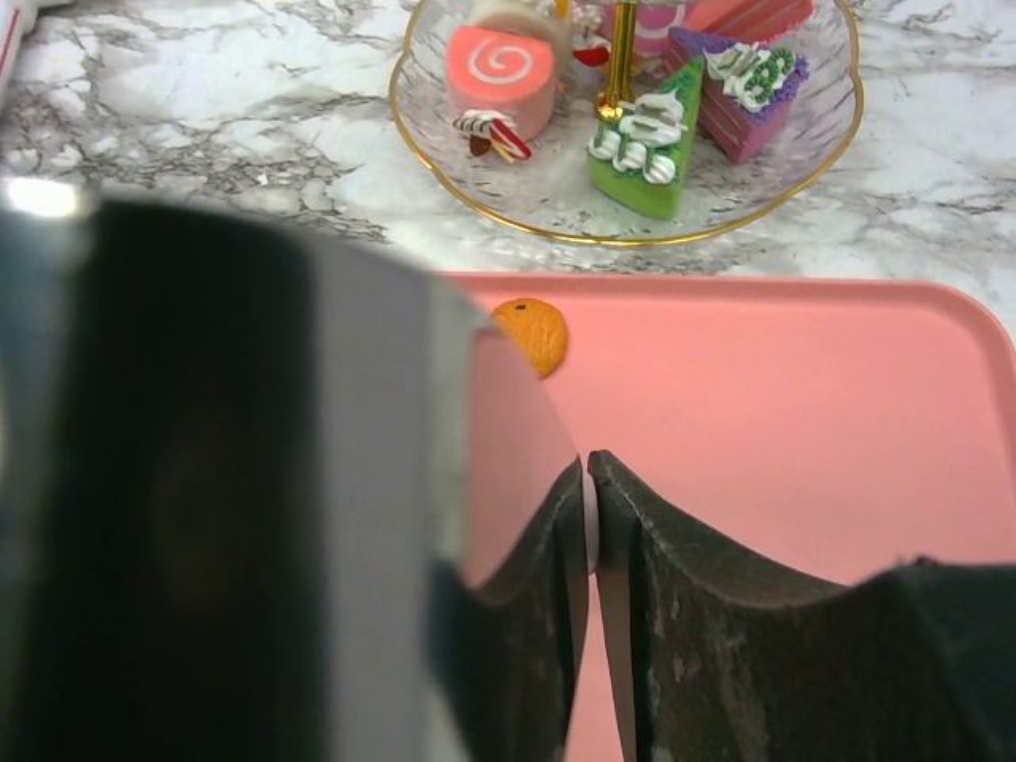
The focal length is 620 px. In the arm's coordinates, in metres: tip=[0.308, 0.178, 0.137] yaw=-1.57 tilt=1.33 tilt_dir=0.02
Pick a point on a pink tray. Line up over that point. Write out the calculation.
Pink tray: at (827, 419)
Going straight down, the gripper lands at: (525, 560)
Error right in the picture ≈ 0.132 m
Error up in the picture ≈ 0.056 m
Picture right, in the arm's axes = (cos(yaw), sin(yaw)) = (cos(-1.57), sin(-1.57)) = (0.001, -1.000)
Picture up, in the arm's axes = (-sin(yaw), cos(yaw)) = (1.000, 0.001)
Move = error right * picture right + error up * picture up = 0.132 * (0.001, -1.000) + 0.056 * (1.000, 0.001) = (0.056, -0.132) m
New position = tip + move = (0.308, 0.178) + (0.056, -0.132) = (0.364, 0.046) m
Distance to move = sqrt(0.056^2 + (-0.132)^2) = 0.143 m
Lined up before the move (within 0.02 m)? 0.143 >= 0.02, so no
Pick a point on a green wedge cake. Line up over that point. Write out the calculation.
Green wedge cake: at (640, 151)
Going straight down, the gripper lands at: (525, 560)
Error right in the picture ≈ 0.059 m
Error up in the picture ≈ 0.173 m
Picture right, in the arm's axes = (cos(yaw), sin(yaw)) = (cos(-1.57), sin(-1.57)) = (0.001, -1.000)
Picture up, in the arm's axes = (-sin(yaw), cos(yaw)) = (1.000, 0.001)
Move = error right * picture right + error up * picture up = 0.059 * (0.001, -1.000) + 0.173 * (1.000, 0.001) = (0.173, -0.059) m
New position = tip + move = (0.308, 0.178) + (0.173, -0.059) = (0.481, 0.119) m
Distance to move = sqrt(0.173^2 + (-0.059)^2) = 0.183 m
Lined up before the move (within 0.02 m)? 0.183 >= 0.02, so no
